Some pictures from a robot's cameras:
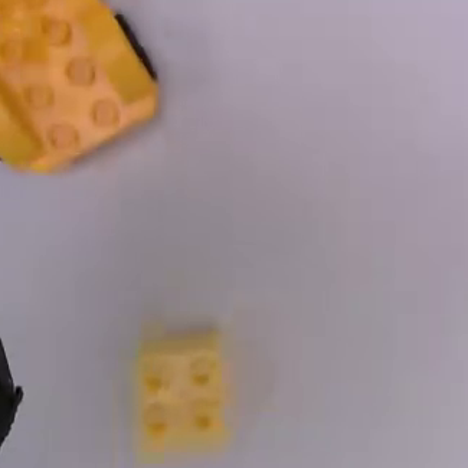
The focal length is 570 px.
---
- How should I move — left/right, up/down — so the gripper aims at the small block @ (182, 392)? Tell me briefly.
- Needs 0.036 meters to the left and 0.086 meters down to point at the small block @ (182, 392).
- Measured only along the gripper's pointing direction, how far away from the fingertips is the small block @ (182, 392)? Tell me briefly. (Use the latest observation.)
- Roughly 0.071 meters ahead of the tips.
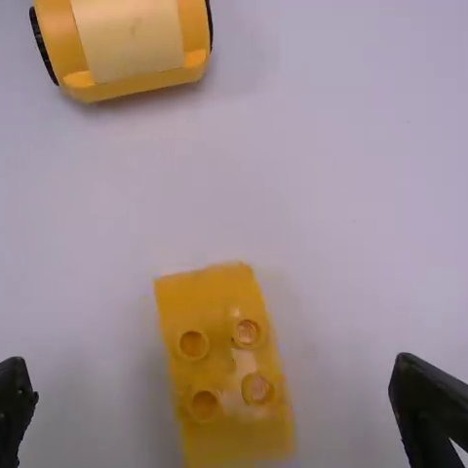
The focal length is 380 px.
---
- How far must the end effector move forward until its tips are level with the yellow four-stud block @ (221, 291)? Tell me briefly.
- About 0.024 meters.
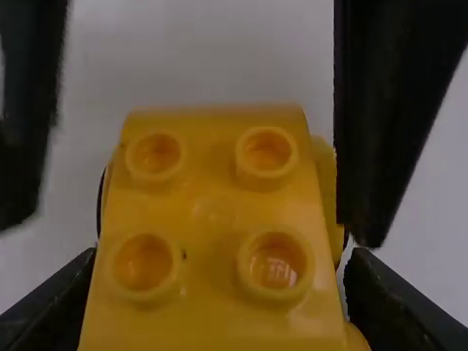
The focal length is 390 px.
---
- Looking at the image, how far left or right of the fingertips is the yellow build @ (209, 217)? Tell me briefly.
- For the yellow build @ (209, 217): 0.002 meters to the left.
